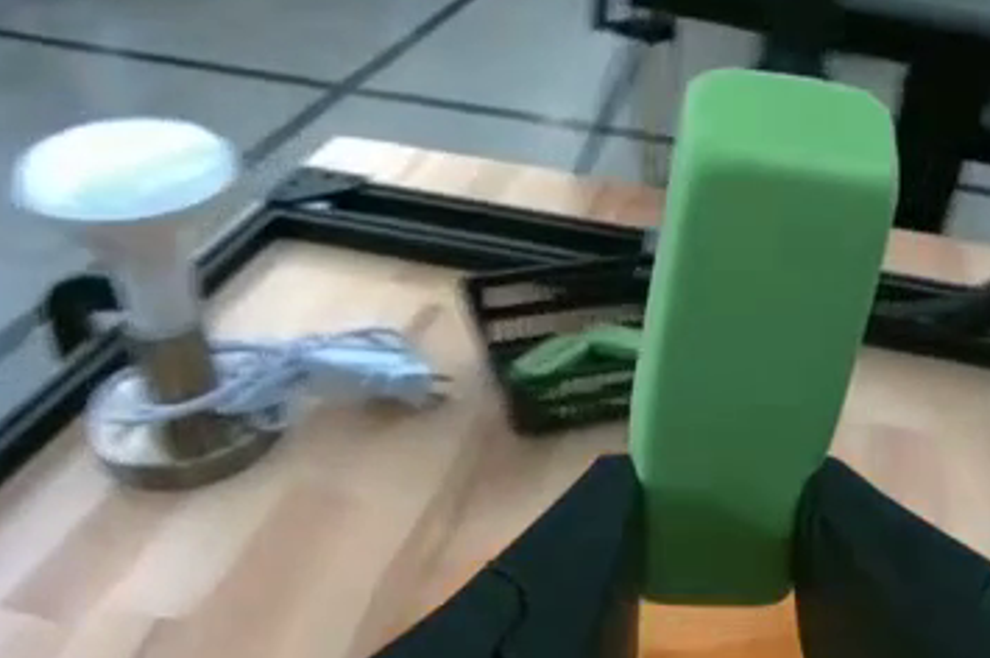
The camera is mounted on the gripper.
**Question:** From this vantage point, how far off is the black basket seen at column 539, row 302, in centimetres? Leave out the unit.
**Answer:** 59.7

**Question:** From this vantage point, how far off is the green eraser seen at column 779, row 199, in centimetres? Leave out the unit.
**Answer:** 8.7

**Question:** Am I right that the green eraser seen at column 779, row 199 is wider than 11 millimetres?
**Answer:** yes

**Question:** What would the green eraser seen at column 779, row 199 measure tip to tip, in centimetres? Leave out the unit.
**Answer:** 6.0

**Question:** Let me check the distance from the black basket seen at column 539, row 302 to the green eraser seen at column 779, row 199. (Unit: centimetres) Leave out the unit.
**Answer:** 51.5

